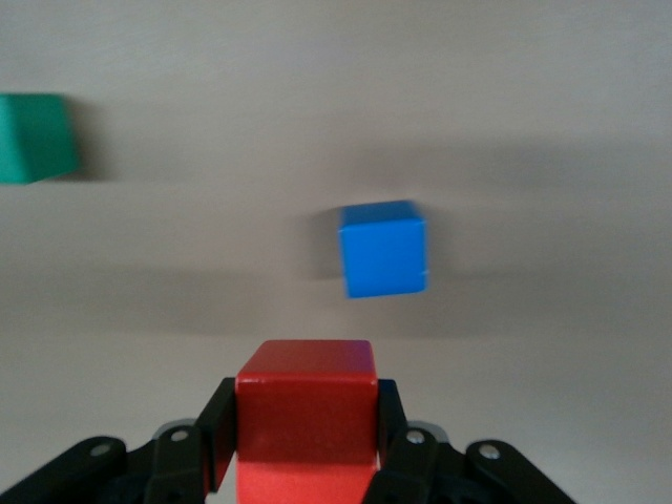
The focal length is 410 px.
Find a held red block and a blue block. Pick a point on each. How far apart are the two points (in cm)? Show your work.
Held red block: pixel (307, 415), depth ≈ 14.2 cm
Blue block: pixel (382, 248), depth ≈ 24.6 cm
Difference across the image ≈ 7.1 cm
Depth difference = 24.6 - 14.2 = 10.4 cm
Total distance = sqrt(difference across the image^2 + depth difference^2) = sqrt(7.1^2 + 10.4^2) = 12.6 cm
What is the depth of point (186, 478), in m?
0.093
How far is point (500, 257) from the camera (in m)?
0.297
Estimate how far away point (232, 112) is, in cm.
26.5
